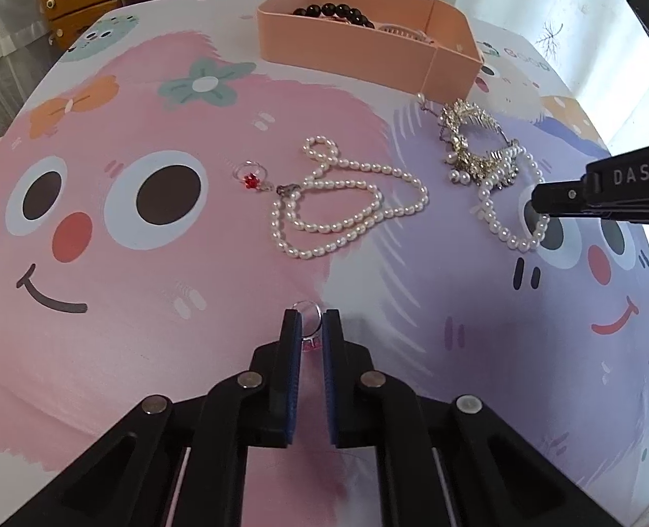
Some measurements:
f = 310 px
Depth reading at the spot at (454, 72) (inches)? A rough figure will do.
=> 7 in
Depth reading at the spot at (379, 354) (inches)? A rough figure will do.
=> 6 in
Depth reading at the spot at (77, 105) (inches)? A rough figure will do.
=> 7 in
